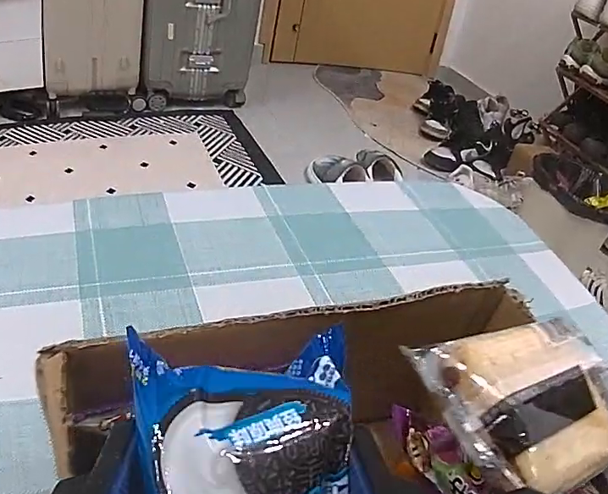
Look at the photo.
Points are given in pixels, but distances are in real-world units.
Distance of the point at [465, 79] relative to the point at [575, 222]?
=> approx. 206 centimetres
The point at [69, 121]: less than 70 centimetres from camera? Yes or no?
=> no
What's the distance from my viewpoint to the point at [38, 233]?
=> approx. 43 centimetres
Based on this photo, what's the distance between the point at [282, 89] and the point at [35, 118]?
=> approx. 113 centimetres
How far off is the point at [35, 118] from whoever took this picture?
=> approx. 164 centimetres
